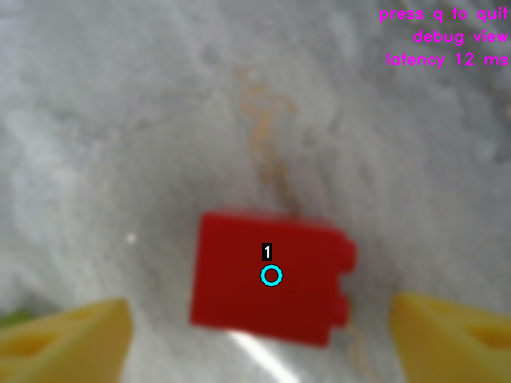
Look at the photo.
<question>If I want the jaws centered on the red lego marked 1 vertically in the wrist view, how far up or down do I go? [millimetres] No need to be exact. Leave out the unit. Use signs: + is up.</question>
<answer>17</answer>
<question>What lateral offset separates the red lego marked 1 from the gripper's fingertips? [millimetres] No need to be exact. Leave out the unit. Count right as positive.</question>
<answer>3</answer>
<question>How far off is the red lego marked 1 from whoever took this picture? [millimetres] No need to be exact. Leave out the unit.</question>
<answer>82</answer>
